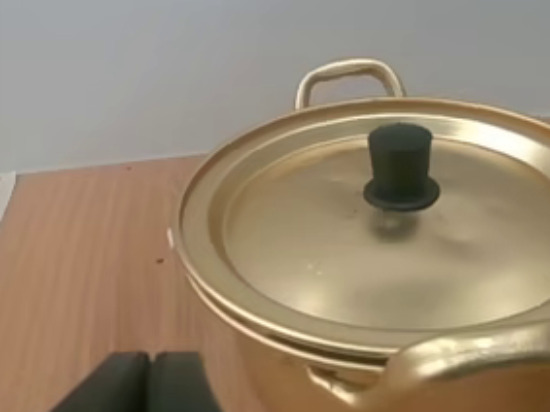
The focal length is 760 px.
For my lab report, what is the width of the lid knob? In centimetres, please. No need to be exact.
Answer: Something like 2 cm.
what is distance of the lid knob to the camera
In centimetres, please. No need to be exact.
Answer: The lid knob sits about 27 cm away.
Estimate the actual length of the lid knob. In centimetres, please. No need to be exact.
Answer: 3 cm, roughly.
